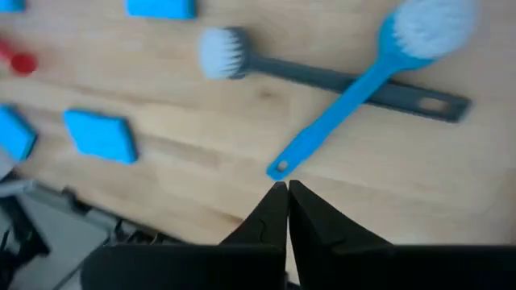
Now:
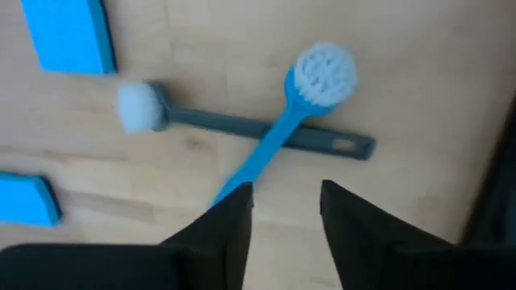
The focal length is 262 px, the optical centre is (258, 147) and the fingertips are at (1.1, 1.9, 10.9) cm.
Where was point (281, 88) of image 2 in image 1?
[373, 38]
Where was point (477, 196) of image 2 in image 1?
out of view
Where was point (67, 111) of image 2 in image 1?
[146, 57]
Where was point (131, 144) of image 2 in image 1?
[205, 92]
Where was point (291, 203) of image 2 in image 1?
[360, 162]
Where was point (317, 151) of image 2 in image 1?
[401, 109]
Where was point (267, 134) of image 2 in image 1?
[349, 88]
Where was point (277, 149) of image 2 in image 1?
[358, 105]
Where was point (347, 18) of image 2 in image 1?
out of view
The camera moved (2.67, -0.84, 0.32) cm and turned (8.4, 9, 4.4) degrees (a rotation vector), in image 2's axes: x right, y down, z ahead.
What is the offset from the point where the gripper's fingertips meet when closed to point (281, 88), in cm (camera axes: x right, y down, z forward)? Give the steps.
In image 1: (373, 38)
Lens distortion: small
Without the rotation = (373, 38) rotated by (-8.4, -9, -4.4) degrees = (316, 79)
Shift in x = 316 - 281 = 35 px
Pixels from centre = 316 - 258 = 58 px
Depth = (focal length * move right - pixels from centre * move ahead) / shift = (262 * 2.67 - 58 * 0.32) / 35 = (699.54 - 18.56) / 35 = 680.98 / 35 = 19.5 cm
Right of the camera = (x - centre x) * depth / focal length = (281 - 258) * 19.5 / 262 = 1.7 cm
Down from the camera = (y - centre y) * depth / focal length = (88 - 147) * 19.5 / 262 = -4.4 cm
From the fingertips = (right, down, depth) - fingertips = (1.7, -4.4, 19.5) - (1.1, 1.9, 10.9) = (0.6, -6.3, 8.6) cm
Between the fingers? no
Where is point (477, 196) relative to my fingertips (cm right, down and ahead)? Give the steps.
In image 1: out of view, so can't triangulate
Depth: about 19.3 cm
Right of the camera: about 16.4 cm
Down from the camera: about 3.7 cm
From the fingertips = (right, down, depth) - fingertips = (16.4, 3.7, 19.3) - (1.1, 1.9, 10.9) = (15.3, 1.8, 8.4) cm
Between the fingers? no
